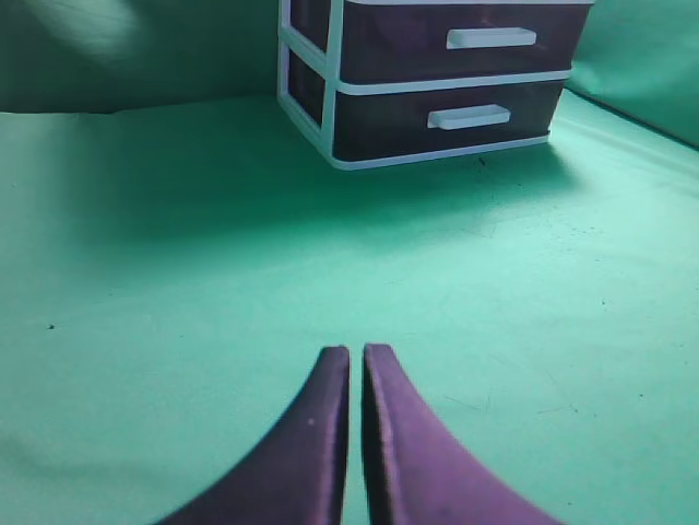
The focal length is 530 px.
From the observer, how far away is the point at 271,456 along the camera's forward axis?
7.6cm

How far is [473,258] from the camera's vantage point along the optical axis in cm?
51.6

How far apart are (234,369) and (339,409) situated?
29.7cm

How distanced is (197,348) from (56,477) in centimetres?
11.4

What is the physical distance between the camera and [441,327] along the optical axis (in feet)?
1.411

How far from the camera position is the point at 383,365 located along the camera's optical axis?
0.105m

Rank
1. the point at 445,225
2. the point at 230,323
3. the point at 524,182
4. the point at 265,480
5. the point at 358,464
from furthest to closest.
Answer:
the point at 524,182, the point at 445,225, the point at 230,323, the point at 358,464, the point at 265,480

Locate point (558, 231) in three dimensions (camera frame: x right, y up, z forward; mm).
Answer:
(222, 17, 579)

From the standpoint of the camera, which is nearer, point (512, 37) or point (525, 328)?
point (525, 328)

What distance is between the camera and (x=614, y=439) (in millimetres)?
362

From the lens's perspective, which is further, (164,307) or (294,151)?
(294,151)

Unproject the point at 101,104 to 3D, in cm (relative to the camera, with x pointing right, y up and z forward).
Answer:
(-31.9, 18.0, 68.6)

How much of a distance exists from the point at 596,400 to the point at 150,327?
32.6 cm

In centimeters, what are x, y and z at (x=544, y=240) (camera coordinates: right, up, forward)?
(20.0, 0.7, 56.1)

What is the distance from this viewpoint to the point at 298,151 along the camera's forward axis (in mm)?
659

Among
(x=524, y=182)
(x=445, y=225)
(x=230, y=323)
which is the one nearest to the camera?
(x=230, y=323)

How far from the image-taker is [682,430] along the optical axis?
0.376 metres

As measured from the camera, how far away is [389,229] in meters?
0.542

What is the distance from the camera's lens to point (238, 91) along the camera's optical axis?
2.508 ft

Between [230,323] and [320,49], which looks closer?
[230,323]

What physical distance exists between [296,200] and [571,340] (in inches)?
11.64

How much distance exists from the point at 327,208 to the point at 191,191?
0.454 ft
